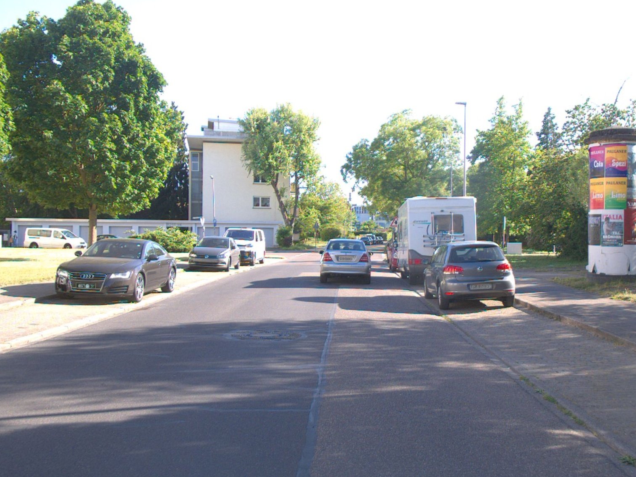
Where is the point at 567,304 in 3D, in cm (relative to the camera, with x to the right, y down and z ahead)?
(539, 135, 1442)

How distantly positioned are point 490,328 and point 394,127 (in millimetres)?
59279

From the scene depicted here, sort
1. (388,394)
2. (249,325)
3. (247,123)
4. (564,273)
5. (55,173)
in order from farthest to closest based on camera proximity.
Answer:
(247,123) → (55,173) → (564,273) → (249,325) → (388,394)

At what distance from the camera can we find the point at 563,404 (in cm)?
661

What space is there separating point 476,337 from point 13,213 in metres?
79.7

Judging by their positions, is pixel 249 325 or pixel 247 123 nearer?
pixel 249 325

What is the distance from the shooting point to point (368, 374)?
25.6 feet

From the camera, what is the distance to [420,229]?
2167 cm

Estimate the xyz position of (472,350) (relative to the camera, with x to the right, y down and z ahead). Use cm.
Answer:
(224, 155, 973)

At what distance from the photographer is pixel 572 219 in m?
38.0

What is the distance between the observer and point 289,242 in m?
71.2

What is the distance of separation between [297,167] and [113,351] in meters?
70.0

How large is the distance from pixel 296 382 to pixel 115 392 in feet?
5.99

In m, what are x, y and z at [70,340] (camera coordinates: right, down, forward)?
(-3.79, 1.49, 10.61)

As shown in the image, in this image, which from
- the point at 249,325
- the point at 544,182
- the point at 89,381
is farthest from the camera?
the point at 544,182

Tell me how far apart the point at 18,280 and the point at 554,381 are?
15.5m

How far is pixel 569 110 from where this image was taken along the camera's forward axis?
48.5m

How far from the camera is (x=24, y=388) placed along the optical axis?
7214 millimetres

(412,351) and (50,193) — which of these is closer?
(412,351)

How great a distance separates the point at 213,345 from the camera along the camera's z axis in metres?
9.89

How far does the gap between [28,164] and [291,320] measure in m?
21.5

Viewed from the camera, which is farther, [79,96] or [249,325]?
[79,96]

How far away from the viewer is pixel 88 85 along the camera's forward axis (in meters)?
28.4
